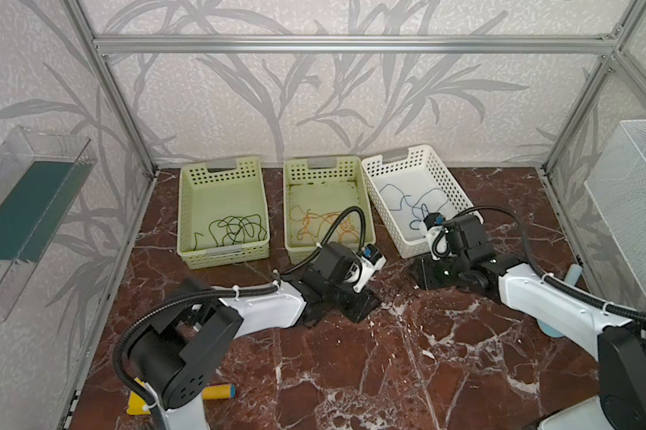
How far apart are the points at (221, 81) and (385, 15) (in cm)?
43.3
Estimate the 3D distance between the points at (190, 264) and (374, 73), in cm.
65.0
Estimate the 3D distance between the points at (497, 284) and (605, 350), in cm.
18.9
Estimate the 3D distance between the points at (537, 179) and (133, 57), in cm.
113.5
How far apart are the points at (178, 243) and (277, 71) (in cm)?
48.1
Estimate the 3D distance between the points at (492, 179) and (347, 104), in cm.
47.5
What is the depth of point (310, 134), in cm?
120.0
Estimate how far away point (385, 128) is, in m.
1.19
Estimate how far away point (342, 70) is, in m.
1.04
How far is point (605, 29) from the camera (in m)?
0.97
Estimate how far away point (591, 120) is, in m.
1.10
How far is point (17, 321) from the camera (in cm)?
76.9
